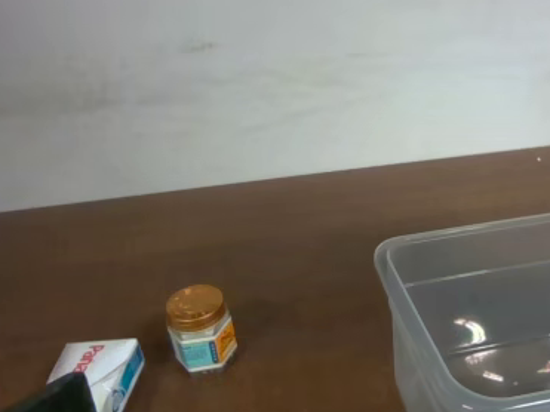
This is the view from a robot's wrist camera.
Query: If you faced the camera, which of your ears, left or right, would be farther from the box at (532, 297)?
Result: right
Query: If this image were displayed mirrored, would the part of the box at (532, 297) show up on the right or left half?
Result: left
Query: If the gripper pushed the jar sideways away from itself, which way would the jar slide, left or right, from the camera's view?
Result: left
